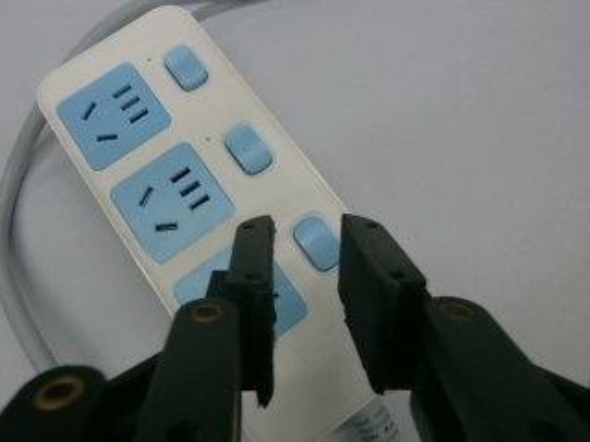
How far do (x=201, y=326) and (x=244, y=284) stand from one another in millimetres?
11

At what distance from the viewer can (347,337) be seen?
0.13 m

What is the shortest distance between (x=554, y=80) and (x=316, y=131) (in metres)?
0.11

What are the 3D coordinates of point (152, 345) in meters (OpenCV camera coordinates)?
(-0.057, 0.049, 0.155)

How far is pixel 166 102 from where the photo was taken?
147 millimetres

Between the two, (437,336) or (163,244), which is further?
(163,244)

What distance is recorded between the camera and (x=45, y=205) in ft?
0.55

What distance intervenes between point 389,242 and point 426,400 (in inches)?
1.25

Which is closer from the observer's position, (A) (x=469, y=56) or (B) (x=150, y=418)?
(B) (x=150, y=418)

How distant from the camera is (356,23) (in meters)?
0.19

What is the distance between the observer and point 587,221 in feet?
0.56

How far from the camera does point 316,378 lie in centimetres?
12.6

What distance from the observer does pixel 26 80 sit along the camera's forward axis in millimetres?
180

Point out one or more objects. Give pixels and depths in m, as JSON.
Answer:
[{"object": "blue switch", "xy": [247, 148], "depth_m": 0.142}]

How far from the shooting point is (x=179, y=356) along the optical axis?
60mm

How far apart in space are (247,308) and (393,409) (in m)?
0.10

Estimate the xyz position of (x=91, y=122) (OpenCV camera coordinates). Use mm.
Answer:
(-76, -37, 145)
